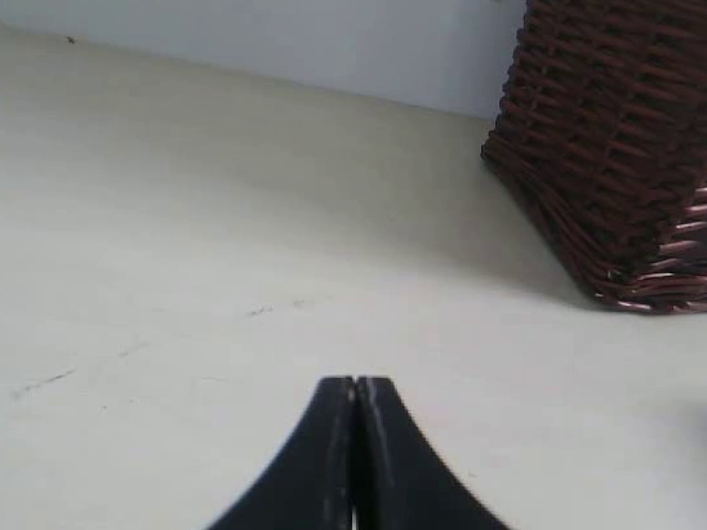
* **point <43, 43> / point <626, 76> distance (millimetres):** 524
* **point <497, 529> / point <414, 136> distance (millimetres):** 559
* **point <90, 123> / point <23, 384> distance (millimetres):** 271
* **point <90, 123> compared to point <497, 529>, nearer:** point <497, 529>
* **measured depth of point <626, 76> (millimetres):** 401
